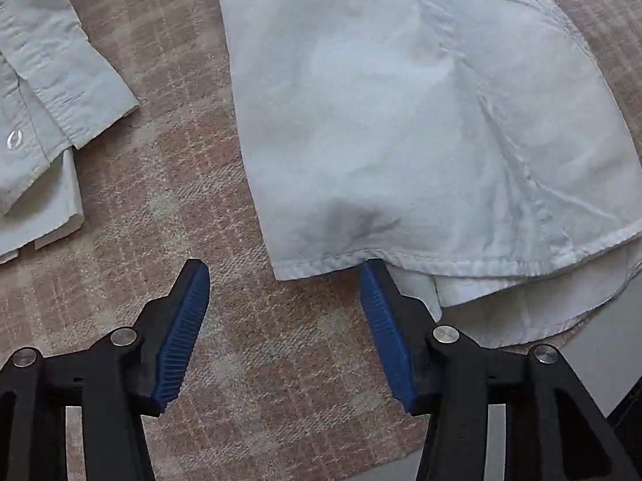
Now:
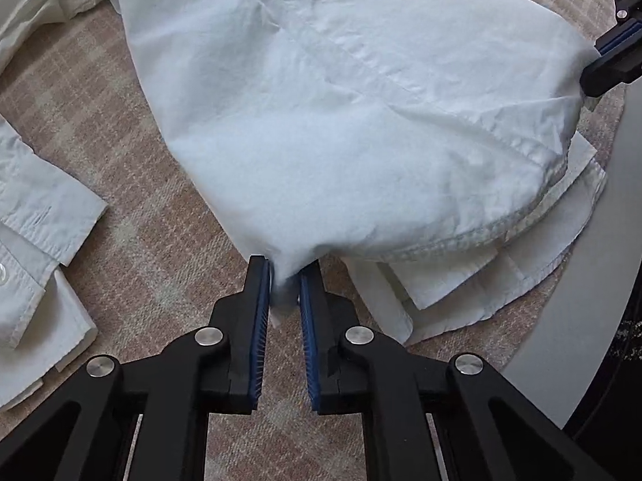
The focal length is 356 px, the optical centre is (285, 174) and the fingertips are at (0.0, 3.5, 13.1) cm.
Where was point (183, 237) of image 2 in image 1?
[198, 155]
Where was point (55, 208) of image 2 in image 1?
[87, 93]
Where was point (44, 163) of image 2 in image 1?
[93, 51]
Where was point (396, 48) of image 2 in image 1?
[479, 39]
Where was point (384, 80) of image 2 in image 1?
[461, 64]
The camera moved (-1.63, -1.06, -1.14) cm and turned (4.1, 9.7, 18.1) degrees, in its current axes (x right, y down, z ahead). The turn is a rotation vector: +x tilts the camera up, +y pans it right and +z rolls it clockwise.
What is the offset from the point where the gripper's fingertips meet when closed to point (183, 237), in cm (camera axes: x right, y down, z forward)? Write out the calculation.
Same point in image 1: (198, 155)
Lens distortion: small
Corrected for the turn = (198, 155) rotated by (-4.1, -9.7, -18.1) degrees = (134, 219)
Disparity in x = 134 - 183 = -49 px
Pixels from centre = 134 - 285 = -151 px
Depth = (focal length × move right - pixels from centre × move ahead) / disparity = (356 × (-1.63) - (-151) × (-1.14)) / (-49) = (-580.28 - 172.14) / (-49) = -752.42 / (-49) = 15.4 cm
Right of the camera ≈ -4.6 cm
Down from the camera ≈ 2.8 cm
Offset = (right, down, depth) - fingertips = (-4.6, 2.8, 15.4) - (0.0, 3.5, 13.1) = (-4.6, -0.7, 2.3) cm
Would the fingertips close on that exact spot? no
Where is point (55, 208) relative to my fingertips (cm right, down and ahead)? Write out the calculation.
Same point in image 1: (87, 93)
Lens distortion: too large to triangulate
Depth ≈ 15.3 cm
Right of the camera ≈ -11.7 cm
Down from the camera ≈ 1.8 cm
Offset = (right, down, depth) - fingertips = (-11.7, 1.8, 15.3) - (0.0, 3.5, 13.1) = (-11.7, -1.7, 2.2) cm
Would the fingertips close on that exact spot? no
